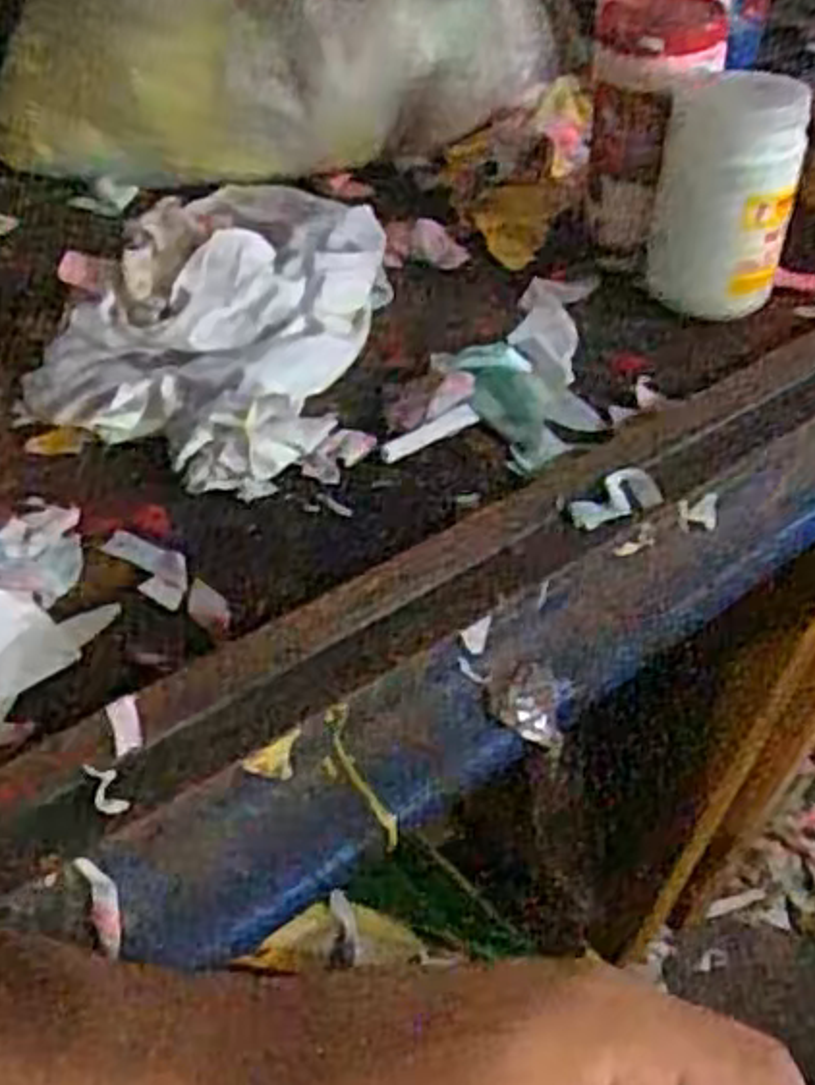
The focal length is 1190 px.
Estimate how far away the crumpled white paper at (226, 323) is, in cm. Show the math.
Endpoints: (314, 194), (186, 489)
True size ≈ 22.5 cm
Size in pixels = √((314 − 186)² + (489 − 194)²) = 322 px
Distance from the camera = focal length × true size ÷ size in pixels = 1190 × 22.5 ÷ 322 = 83.2 cm
